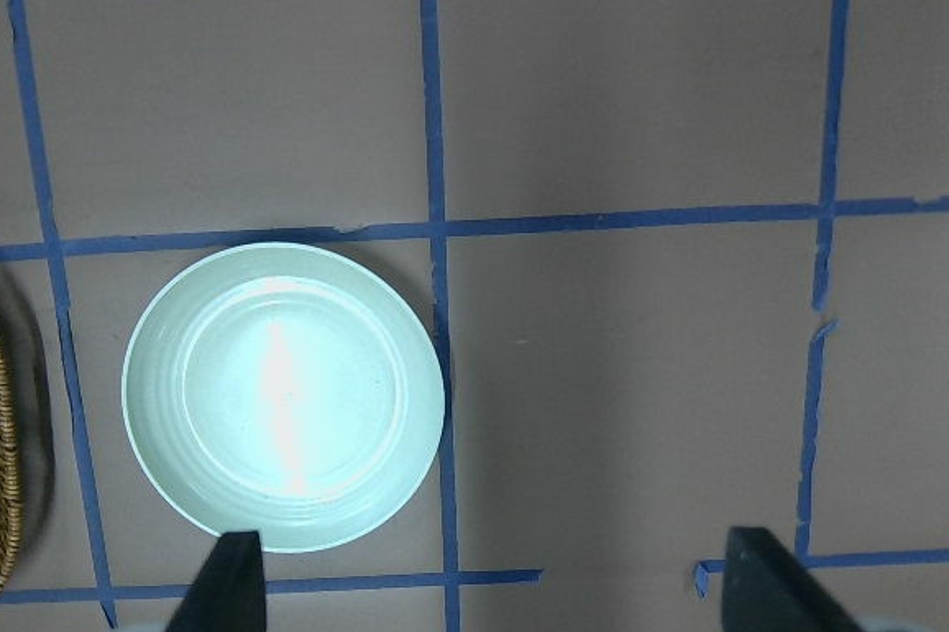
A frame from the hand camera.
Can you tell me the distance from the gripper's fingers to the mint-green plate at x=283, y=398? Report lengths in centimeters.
34.9 centimetres
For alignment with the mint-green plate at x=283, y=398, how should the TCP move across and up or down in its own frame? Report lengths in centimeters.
left: 11.7 centimetres; down: 5.2 centimetres
